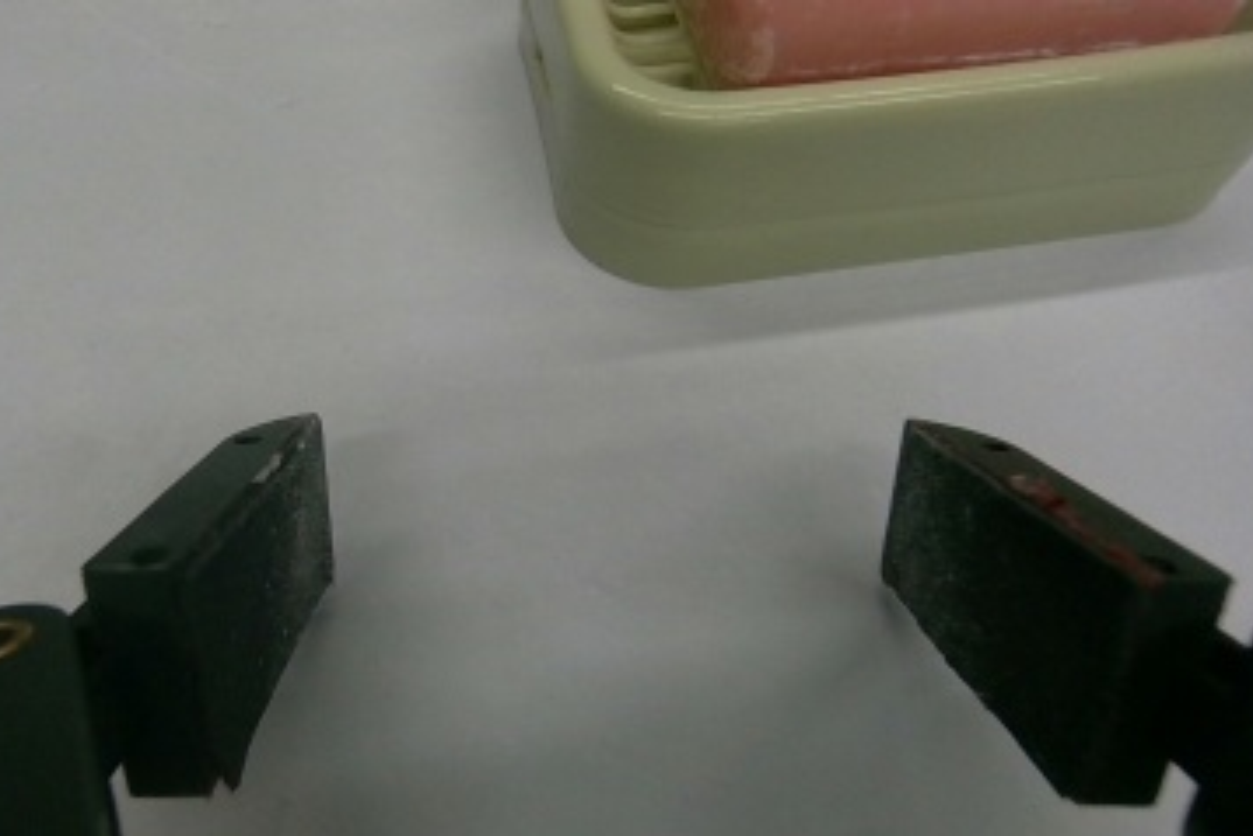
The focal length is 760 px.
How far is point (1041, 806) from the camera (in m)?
0.09
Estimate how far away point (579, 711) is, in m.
0.10
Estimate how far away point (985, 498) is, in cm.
7.4
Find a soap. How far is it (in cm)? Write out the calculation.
Position in the image: (950, 36)
Edges: (698, 43), (1160, 43)
Size in the image = 1160 − 698 = 462 px
True size ≈ 6.7 cm
Distance from the camera = focal length × true size / size in the image = 760 × 6.7 / 462 = 11.0 cm
